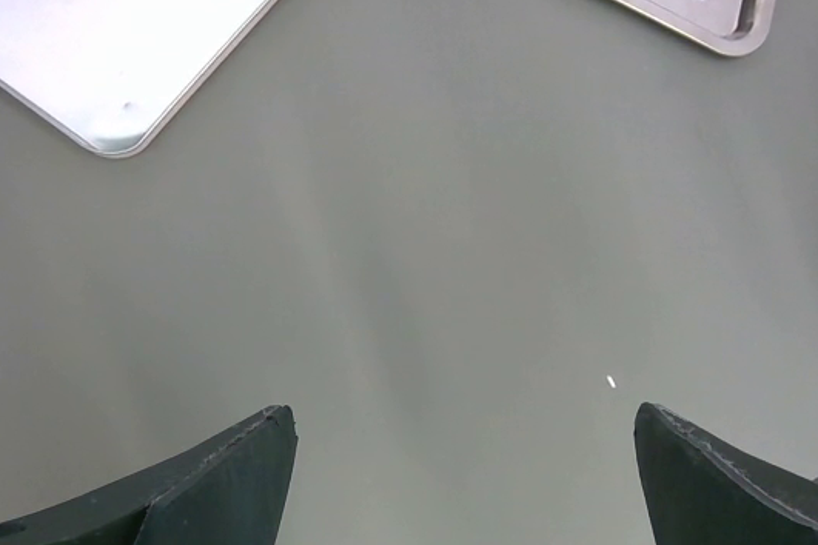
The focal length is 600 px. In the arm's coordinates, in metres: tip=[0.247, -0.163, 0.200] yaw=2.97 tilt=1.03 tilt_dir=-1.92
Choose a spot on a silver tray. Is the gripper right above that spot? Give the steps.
Silver tray: at (103, 53)
Where the gripper would land: (371, 423)
Gap right in the picture ≈ -0.141 m
Gap up in the picture ≈ 0.187 m
Picture right, in the arm's axes = (cos(yaw), sin(yaw)) = (cos(2.97), sin(2.97)) = (-0.985, 0.171)
Picture up, in the arm's axes = (-sin(yaw), cos(yaw)) = (-0.171, -0.985)
Move = gap right × picture right + gap up × picture up = -0.141 × (-0.985, 0.171) + 0.187 × (-0.171, -0.985) = (0.107, -0.208) m
Goal = tip + move = (0.247, -0.163) + (0.107, -0.208) = (0.354, -0.371) m
Distance to move = √(0.107² + (-0.208)²) = 0.234 m
Lined up (within 0.02 m)? 0.234 ≥ 0.02, so no
